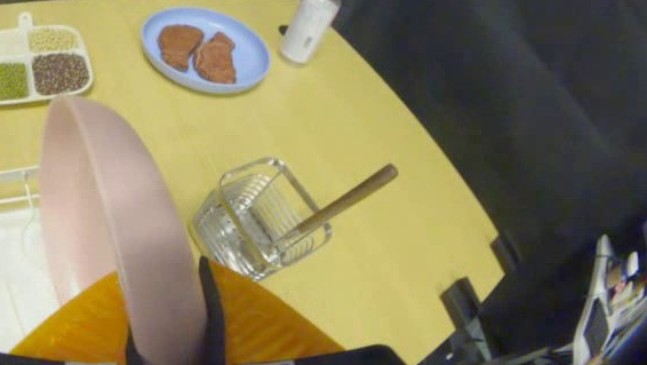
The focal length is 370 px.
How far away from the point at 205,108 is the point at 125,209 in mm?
414

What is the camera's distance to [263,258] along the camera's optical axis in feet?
0.964

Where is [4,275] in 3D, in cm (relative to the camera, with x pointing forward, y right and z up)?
(21.8, -24.7, -10.5)

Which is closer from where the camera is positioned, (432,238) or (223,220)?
(223,220)

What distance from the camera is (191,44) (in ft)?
1.675

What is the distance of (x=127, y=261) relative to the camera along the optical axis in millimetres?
84

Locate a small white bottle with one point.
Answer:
[311, 16]

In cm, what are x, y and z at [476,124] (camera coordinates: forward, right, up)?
(104.8, 47.1, 16.7)

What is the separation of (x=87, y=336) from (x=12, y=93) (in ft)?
1.307

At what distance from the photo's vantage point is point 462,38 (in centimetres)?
97.4

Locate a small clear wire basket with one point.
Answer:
(256,216)

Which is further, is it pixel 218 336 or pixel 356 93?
pixel 356 93

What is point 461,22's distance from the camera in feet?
3.132

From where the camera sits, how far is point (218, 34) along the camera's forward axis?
0.560 metres

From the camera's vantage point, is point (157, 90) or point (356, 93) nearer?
point (157, 90)

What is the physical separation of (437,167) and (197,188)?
1.477 feet

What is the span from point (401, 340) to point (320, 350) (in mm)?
369

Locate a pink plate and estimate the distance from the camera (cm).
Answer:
(113, 222), 8.6 cm

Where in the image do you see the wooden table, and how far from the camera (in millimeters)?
(353,268), 435 millimeters

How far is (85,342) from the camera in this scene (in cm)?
7.7

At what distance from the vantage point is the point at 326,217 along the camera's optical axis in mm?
309
